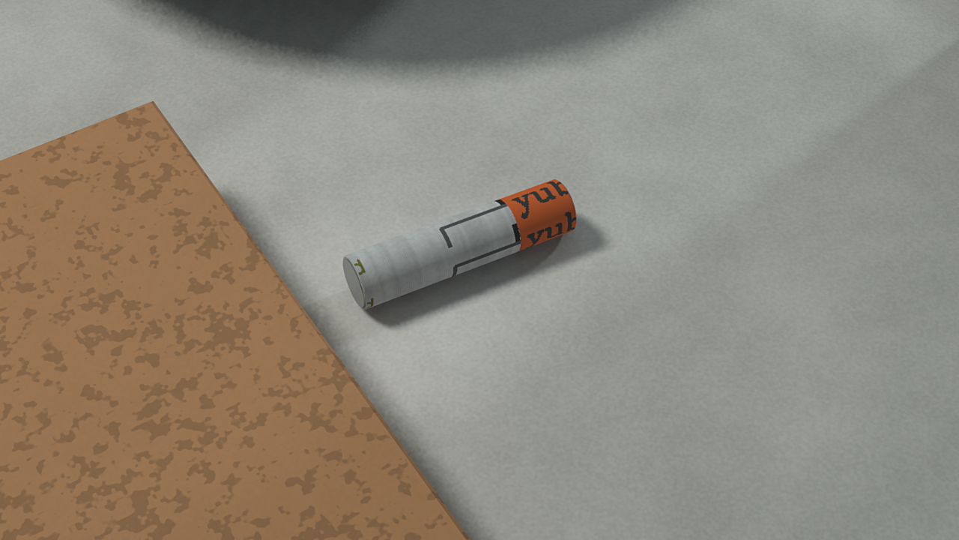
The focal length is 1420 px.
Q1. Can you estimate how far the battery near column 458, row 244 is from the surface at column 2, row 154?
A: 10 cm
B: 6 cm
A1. A

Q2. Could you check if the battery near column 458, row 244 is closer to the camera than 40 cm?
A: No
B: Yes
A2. B

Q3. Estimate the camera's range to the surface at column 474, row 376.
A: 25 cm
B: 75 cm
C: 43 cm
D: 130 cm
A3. A

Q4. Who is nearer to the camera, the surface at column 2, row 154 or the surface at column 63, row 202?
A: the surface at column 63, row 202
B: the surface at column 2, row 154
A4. A

